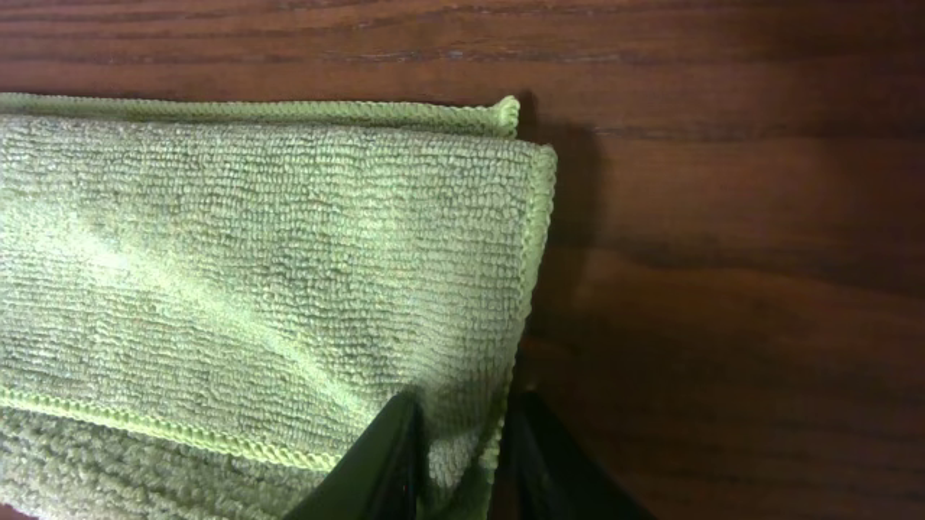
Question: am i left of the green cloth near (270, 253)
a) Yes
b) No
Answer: b

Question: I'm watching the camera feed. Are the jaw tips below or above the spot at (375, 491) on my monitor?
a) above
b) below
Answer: a

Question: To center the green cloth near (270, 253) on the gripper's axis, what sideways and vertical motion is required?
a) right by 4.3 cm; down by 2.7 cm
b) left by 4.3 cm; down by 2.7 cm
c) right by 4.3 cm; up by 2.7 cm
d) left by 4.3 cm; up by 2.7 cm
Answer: d

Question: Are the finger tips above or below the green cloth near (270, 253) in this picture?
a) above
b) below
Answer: b

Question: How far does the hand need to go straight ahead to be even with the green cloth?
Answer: 2.6 cm

